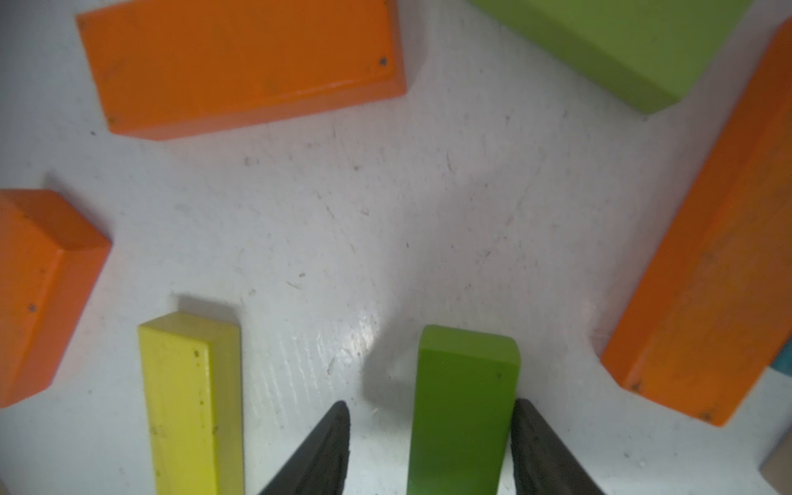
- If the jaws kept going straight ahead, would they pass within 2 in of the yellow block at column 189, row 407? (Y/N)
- N
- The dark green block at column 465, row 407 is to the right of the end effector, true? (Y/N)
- Y
